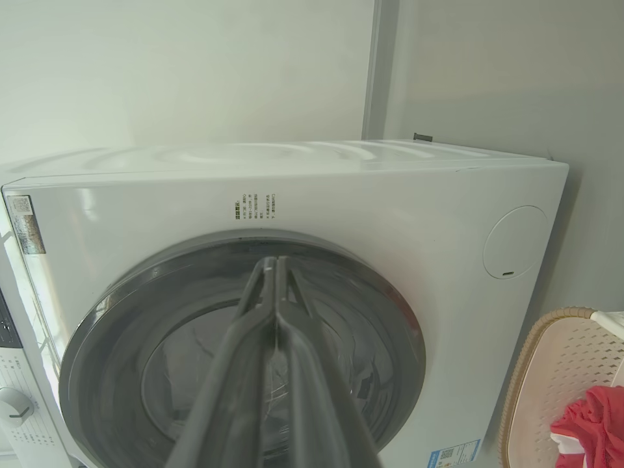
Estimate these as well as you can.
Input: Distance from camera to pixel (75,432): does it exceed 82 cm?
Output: no
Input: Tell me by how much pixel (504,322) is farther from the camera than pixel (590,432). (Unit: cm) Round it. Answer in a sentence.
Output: Pixel (504,322) is 14 cm farther back.
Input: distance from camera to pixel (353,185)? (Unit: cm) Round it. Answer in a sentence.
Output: It's about 41 cm away.
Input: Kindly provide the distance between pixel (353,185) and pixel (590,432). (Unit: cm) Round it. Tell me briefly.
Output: approx 42 cm
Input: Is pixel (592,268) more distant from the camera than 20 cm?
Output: yes
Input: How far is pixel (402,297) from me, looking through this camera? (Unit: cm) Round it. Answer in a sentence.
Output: The depth is 44 cm.
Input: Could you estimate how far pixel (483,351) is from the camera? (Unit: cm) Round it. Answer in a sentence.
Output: It's 55 cm away.
